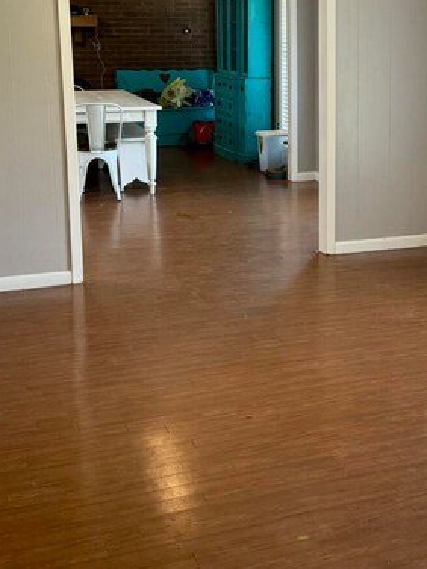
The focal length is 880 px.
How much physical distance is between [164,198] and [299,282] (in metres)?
2.81

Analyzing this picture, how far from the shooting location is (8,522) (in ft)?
9.50

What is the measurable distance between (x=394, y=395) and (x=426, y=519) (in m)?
0.92

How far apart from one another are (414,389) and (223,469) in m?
0.99

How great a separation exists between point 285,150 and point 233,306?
4.19 m

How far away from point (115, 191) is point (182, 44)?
12.7 ft

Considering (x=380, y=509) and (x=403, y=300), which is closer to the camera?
(x=380, y=509)

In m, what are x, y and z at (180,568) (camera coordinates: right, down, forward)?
(-0.08, 0.79, 2.61)

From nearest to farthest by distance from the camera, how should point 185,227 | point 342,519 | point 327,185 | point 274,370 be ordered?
point 342,519 < point 274,370 < point 327,185 < point 185,227

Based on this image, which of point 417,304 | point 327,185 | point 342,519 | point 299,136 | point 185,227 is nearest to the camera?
point 342,519

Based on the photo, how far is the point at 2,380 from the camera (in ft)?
13.1

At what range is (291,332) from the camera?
174 inches

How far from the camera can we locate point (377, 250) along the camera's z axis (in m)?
5.82

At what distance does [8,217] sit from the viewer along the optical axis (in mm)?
5121

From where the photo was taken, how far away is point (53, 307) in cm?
493

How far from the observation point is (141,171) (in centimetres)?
806

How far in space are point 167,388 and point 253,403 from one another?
409 mm

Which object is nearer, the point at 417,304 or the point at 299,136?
the point at 417,304

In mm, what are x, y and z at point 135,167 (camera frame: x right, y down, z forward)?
(-700, -1072, 8032)

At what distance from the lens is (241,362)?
4.06 m

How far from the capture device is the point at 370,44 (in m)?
5.43

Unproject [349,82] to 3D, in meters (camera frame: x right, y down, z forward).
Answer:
(0.86, -1.29, 5.47)

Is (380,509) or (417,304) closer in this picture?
(380,509)
